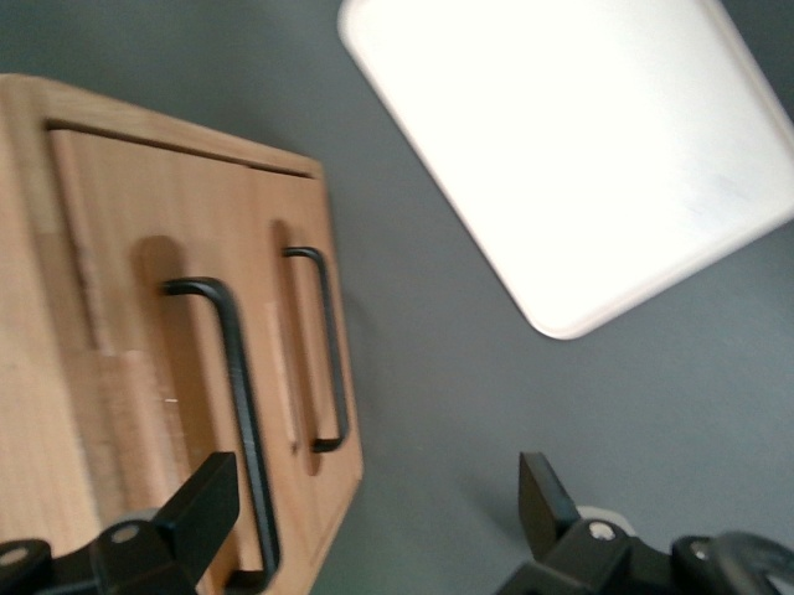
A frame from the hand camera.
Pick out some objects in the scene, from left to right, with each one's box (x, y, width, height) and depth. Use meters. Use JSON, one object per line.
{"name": "wooden cabinet", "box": [0, 76, 362, 519], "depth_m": 0.198}
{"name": "white rectangular board", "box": [340, 0, 454, 338], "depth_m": 0.437}

